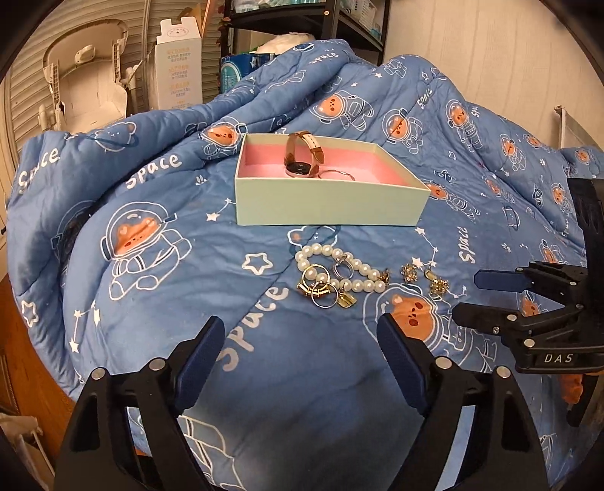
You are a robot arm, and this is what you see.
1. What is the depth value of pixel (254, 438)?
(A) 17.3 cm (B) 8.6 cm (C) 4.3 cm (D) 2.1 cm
(B)
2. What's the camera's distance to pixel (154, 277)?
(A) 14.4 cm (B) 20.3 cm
(A)
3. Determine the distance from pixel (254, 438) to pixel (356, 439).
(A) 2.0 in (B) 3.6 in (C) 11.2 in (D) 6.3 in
(A)
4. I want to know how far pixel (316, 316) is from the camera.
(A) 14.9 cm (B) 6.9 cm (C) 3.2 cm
(A)
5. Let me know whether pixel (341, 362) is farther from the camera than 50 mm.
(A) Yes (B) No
(A)
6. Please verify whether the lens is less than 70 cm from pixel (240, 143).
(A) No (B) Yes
(B)
